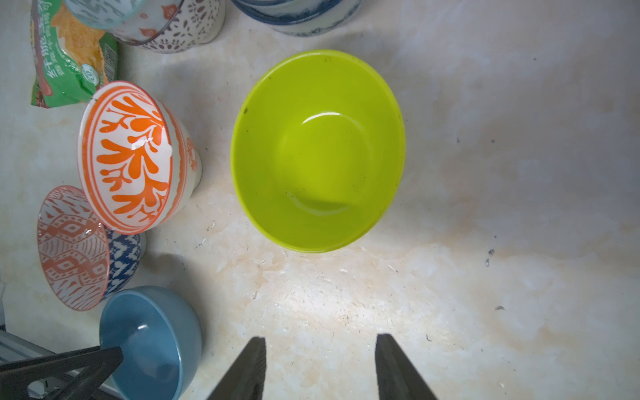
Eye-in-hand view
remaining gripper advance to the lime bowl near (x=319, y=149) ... 11.0 centimeters.
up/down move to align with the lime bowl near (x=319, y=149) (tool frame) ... 4.8 centimeters up.
